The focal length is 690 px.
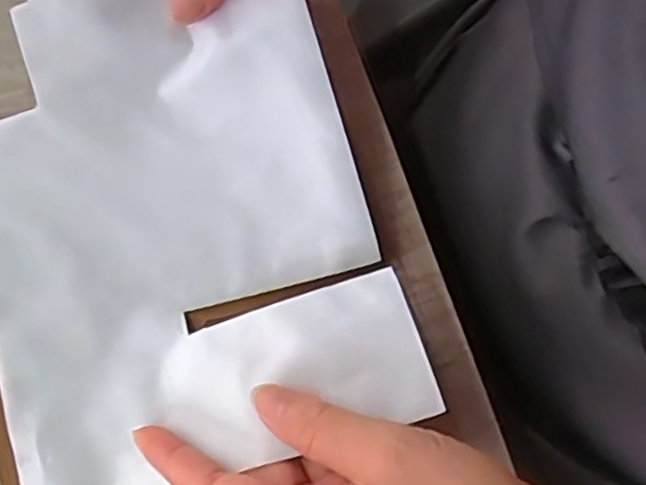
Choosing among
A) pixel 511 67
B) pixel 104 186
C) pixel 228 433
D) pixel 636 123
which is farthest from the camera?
pixel 511 67

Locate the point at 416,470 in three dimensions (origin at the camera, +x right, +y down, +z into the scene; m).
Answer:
(0.027, 0.071, 0.221)

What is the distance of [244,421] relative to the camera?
10.81 inches

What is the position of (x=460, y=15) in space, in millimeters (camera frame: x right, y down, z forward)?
(84, -145, 462)

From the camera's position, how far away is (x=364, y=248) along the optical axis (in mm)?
313

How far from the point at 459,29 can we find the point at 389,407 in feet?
0.918

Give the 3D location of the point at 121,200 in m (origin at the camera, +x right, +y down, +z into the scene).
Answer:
(-0.095, -0.020, 0.309)

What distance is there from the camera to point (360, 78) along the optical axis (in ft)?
1.197

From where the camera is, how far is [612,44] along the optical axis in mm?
252

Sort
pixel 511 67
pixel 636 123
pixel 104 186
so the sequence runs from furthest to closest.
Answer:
pixel 511 67
pixel 104 186
pixel 636 123

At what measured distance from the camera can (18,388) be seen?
0.281 metres

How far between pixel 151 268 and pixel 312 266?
7.3cm

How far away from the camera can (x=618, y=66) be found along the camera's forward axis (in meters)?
0.252

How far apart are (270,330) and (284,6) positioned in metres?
0.141

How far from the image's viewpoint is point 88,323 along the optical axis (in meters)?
0.296

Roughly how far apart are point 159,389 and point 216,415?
0.029 metres

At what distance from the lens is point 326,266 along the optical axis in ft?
1.031

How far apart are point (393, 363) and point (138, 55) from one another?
7.00 inches

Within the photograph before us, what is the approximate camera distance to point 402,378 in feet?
0.897

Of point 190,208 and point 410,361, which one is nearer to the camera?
point 410,361

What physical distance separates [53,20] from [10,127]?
0.054 metres

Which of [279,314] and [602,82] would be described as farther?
[279,314]
